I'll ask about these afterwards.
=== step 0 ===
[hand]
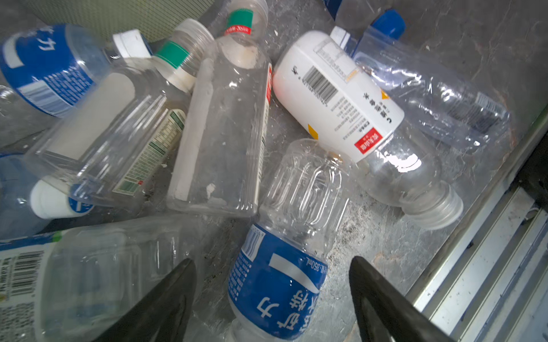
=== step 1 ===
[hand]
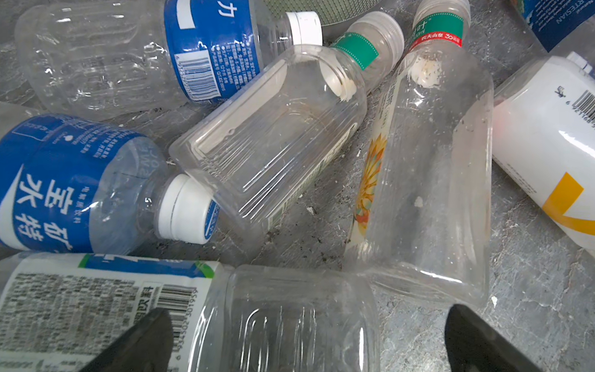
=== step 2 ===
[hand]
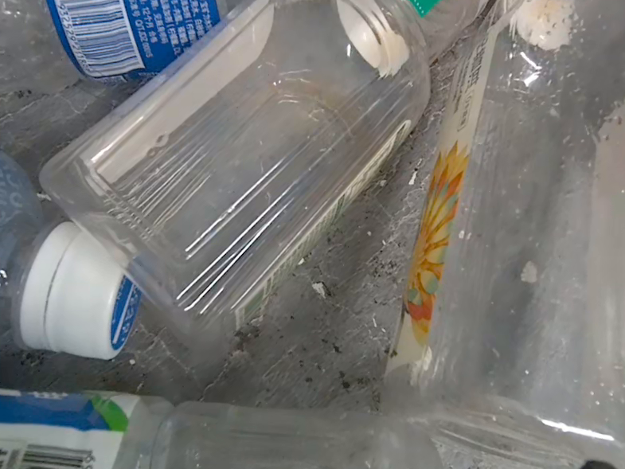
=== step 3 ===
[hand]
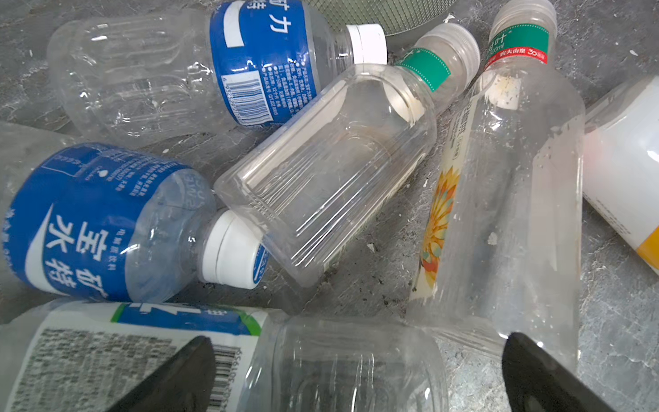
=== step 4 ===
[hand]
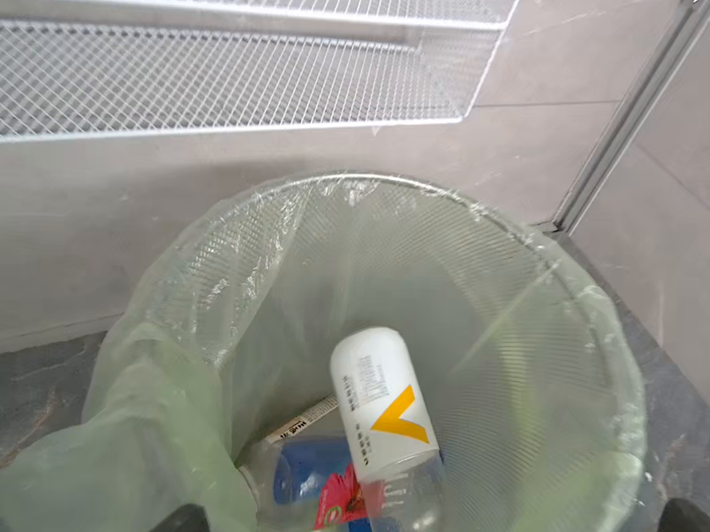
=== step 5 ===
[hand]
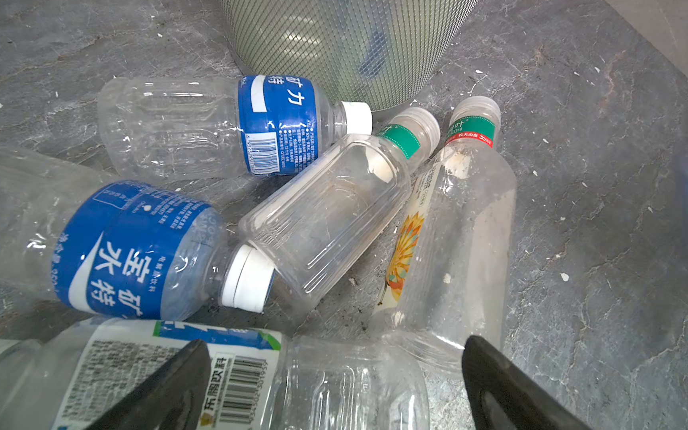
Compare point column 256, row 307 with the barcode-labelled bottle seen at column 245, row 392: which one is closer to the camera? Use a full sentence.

When point column 256, row 307 and the barcode-labelled bottle seen at column 245, row 392 are compared by distance to the camera, the closer is the barcode-labelled bottle seen at column 245, row 392.

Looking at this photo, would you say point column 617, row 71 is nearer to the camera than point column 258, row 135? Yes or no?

no

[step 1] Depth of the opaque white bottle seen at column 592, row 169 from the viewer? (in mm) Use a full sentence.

The opaque white bottle seen at column 592, row 169 is at a depth of 147 mm.

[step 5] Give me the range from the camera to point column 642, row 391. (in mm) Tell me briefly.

Point column 642, row 391 sits 214 mm from the camera.

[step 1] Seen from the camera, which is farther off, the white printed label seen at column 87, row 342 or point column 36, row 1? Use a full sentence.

From the camera's viewpoint, the farther of the white printed label seen at column 87, row 342 and point column 36, row 1 is point column 36, row 1.

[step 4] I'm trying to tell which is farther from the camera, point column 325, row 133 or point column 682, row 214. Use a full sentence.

Of point column 325, row 133 and point column 682, row 214, the one with the larger depth is point column 682, row 214.

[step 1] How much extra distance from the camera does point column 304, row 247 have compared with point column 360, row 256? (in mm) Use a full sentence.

Along the optical axis, point column 304, row 247 is offset behind point column 360, row 256 by 53 mm.

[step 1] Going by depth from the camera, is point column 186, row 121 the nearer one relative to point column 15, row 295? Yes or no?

no

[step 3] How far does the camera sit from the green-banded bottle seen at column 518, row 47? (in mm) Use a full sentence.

The depth of the green-banded bottle seen at column 518, row 47 is 161 mm.

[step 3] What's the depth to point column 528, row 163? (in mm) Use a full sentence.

From where the picture was taken, point column 528, row 163 is about 126 mm away.

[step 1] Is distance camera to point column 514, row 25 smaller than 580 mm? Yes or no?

yes

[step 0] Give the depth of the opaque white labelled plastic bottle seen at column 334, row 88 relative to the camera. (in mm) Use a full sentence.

The opaque white labelled plastic bottle seen at column 334, row 88 has a depth from the camera of 148 mm.

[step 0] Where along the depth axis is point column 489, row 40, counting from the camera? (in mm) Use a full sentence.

The estimated depth of point column 489, row 40 from the camera is 261 mm.

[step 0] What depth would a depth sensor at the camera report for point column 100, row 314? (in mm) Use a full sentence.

From where the picture was taken, point column 100, row 314 is about 108 mm away.

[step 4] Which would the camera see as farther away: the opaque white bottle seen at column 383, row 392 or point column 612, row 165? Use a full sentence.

Of the opaque white bottle seen at column 383, row 392 and point column 612, row 165, the one farther from the camera is point column 612, row 165.

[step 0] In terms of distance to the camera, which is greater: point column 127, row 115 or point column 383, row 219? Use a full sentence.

Of point column 127, row 115 and point column 383, row 219, the more distant from the viewpoint is point column 383, row 219.

